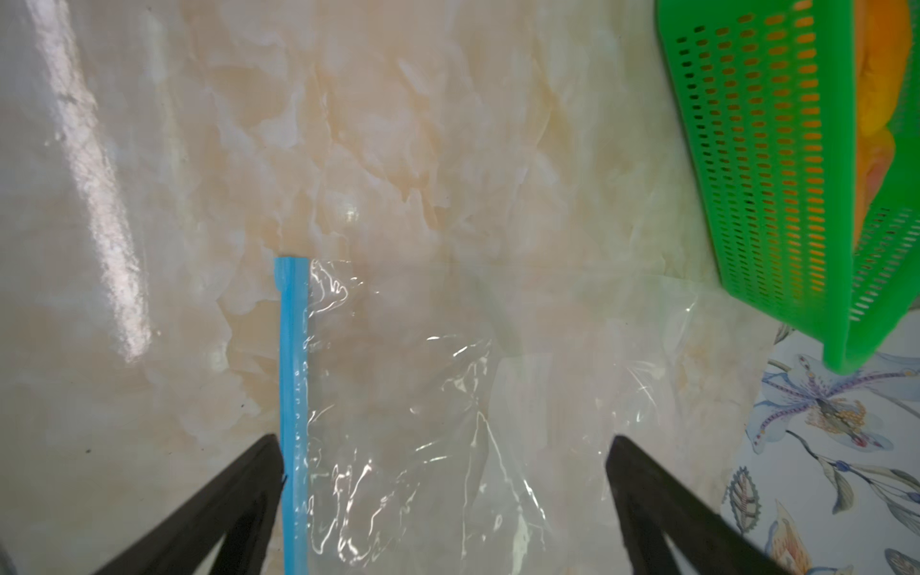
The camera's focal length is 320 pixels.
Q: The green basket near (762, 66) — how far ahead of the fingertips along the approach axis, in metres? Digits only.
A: 0.139
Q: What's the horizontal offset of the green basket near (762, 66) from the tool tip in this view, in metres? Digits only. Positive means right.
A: +0.166
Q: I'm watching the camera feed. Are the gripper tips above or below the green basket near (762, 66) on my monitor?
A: below
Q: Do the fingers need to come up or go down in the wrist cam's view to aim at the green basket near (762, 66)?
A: up
